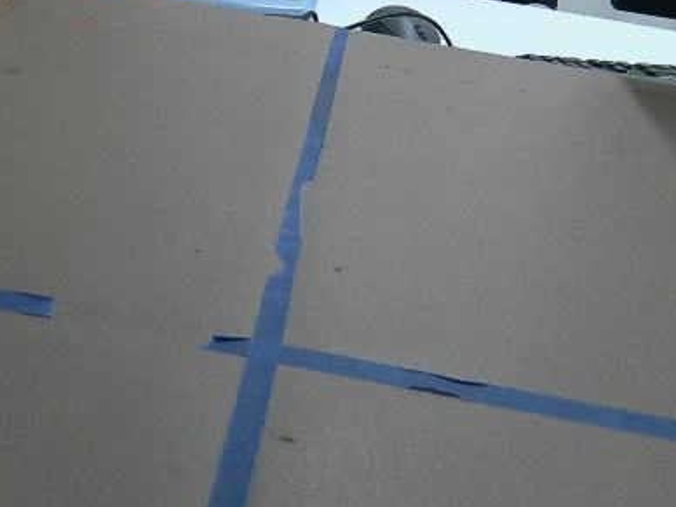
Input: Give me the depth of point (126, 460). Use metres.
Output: 0.212 metres
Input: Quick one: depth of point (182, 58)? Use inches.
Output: 19.4 inches
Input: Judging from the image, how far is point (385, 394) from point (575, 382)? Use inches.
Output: 2.7 inches
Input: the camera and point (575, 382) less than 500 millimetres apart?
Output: yes
